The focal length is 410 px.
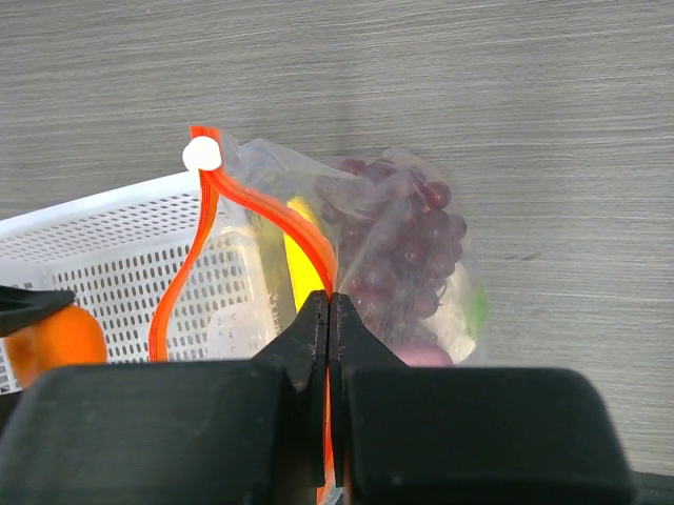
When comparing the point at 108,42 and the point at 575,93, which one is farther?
the point at 108,42

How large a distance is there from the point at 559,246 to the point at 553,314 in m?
0.06

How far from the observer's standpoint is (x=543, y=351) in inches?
14.57

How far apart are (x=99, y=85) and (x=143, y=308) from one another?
253mm

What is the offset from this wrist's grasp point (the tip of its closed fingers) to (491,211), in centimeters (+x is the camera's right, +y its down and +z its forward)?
(14.1, -5.4, 22.4)

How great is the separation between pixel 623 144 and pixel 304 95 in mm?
289

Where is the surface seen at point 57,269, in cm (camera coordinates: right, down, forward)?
(-32.4, 2.0, 47.1)

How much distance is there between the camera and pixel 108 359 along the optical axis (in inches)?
18.18

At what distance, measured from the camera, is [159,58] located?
0.44 m

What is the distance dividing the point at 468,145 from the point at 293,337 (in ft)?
1.07

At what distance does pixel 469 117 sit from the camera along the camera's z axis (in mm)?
373

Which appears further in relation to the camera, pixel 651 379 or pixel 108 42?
pixel 108 42

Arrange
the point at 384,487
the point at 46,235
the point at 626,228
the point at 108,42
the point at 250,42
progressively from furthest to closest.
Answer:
the point at 108,42, the point at 250,42, the point at 46,235, the point at 626,228, the point at 384,487

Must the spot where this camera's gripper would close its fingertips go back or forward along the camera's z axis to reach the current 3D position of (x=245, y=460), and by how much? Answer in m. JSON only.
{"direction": "back", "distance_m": 0.117}

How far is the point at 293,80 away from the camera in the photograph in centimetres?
40.7

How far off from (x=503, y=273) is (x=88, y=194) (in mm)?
451

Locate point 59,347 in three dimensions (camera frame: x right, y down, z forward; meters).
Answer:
(-0.217, 0.074, 0.317)

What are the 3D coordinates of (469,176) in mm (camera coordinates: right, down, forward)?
(119, -69, 375)

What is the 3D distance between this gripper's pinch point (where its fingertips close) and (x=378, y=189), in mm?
128

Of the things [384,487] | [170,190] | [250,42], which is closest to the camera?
[384,487]

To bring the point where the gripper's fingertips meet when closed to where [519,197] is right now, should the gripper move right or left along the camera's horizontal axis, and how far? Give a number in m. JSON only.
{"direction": "right", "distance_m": 0.165}

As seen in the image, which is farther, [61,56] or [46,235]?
[61,56]

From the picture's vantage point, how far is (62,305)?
33.5cm

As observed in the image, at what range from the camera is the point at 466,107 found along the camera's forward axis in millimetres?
373

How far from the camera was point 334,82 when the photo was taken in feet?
1.31

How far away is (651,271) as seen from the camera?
348 mm
